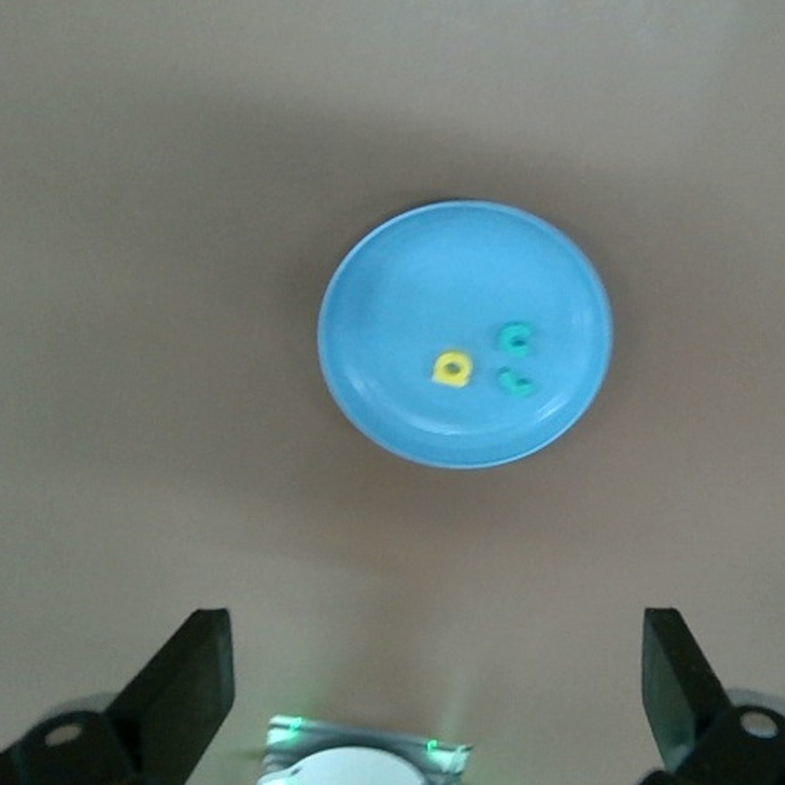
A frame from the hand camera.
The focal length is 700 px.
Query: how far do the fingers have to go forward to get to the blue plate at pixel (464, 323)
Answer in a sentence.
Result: To be level with the blue plate at pixel (464, 323), the gripper must still advance 33.8 centimeters.
